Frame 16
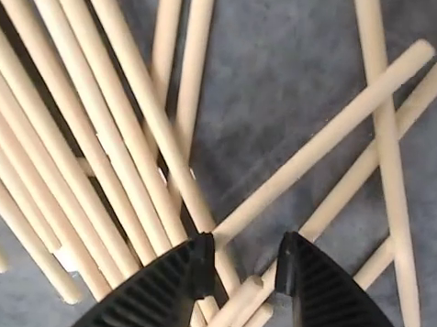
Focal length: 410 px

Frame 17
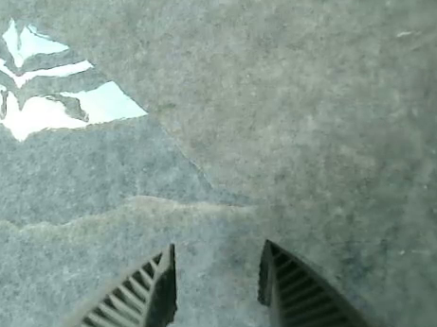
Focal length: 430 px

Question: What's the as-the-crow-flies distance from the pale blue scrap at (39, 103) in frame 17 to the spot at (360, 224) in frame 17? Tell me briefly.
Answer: My estimate is 13.2 centimeters.

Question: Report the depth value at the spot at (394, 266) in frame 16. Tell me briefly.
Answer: It's about 13.5 centimeters away.

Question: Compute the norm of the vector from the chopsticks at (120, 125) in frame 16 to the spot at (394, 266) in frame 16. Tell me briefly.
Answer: My estimate is 9.9 centimeters.

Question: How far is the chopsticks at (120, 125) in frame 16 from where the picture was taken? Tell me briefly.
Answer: Approximately 12.3 centimeters.

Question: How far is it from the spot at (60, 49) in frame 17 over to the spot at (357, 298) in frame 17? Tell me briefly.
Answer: Around 14.8 centimeters, point to point.

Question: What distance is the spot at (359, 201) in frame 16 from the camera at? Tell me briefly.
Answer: Roughly 12.9 centimeters from the viewpoint.

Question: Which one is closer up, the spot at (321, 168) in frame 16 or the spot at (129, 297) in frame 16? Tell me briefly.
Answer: Going with the spot at (129, 297) in frame 16.

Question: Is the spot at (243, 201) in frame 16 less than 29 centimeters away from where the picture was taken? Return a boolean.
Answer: true

